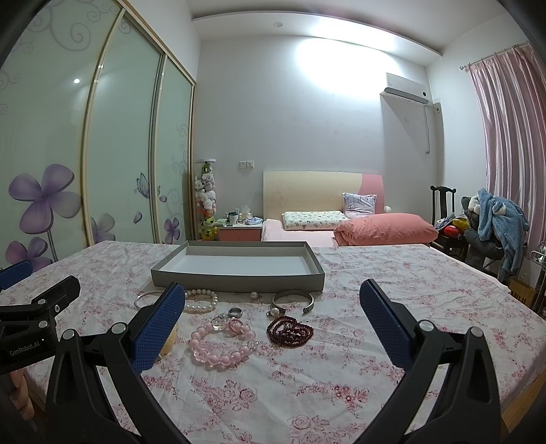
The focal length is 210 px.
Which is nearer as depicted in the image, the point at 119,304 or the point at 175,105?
the point at 119,304

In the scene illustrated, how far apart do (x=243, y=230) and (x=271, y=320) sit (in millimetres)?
1882

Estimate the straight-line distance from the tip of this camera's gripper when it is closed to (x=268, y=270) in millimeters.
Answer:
324

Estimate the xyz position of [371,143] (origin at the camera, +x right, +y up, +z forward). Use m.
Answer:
(1.244, 0.985, 2.318)

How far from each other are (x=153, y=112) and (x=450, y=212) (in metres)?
3.51

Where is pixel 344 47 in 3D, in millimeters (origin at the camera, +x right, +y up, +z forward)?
(1008, 2438, 2069)

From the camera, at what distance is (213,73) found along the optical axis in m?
2.16

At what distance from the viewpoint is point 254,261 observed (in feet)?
1.64

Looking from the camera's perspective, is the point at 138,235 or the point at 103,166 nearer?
the point at 103,166

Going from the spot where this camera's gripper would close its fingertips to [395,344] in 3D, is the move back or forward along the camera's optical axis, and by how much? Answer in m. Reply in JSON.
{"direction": "back", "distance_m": 0.068}

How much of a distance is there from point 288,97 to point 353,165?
3.754ft

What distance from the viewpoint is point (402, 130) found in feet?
7.48

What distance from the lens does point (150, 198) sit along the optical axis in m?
1.55

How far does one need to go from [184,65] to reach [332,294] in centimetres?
259.7

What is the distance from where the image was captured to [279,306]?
314 millimetres

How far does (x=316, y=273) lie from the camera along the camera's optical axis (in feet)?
1.31

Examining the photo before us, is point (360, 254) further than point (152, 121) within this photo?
No

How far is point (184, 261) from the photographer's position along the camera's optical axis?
48.5 centimetres

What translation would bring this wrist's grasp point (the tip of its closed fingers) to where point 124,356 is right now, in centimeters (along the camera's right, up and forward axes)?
(-4.9, -0.7, -8.4)

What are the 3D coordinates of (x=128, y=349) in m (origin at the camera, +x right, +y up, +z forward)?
(-0.053, -0.047, 0.053)

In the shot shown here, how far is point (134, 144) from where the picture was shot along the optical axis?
1.25 meters

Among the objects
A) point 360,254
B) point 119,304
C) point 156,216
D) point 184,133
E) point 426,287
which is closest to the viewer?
point 119,304

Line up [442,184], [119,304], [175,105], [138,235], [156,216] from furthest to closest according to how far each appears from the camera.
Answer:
[442,184]
[175,105]
[156,216]
[138,235]
[119,304]

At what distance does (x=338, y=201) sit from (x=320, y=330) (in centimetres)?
224.7

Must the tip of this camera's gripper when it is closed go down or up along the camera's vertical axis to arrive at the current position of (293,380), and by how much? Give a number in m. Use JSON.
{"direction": "down", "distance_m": 0.124}

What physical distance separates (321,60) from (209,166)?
2027mm

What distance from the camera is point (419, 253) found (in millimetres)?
511
